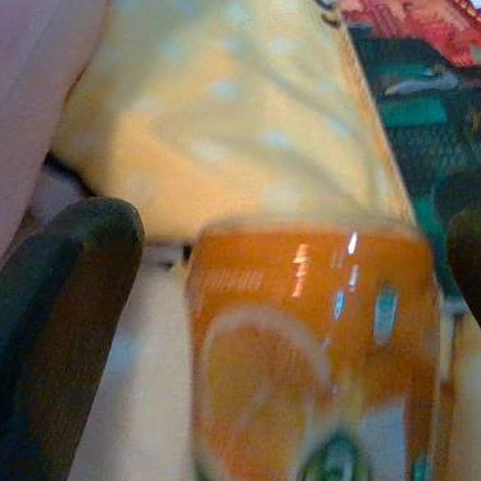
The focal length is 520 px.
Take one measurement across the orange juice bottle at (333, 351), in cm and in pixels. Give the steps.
Actual span ≈ 5.2 cm
Opposite edges: (193, 351), (438, 351)
Span in the image = 438 - 193 = 245 px
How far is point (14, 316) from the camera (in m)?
0.062
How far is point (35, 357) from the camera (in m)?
0.061
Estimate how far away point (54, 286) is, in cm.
6.7
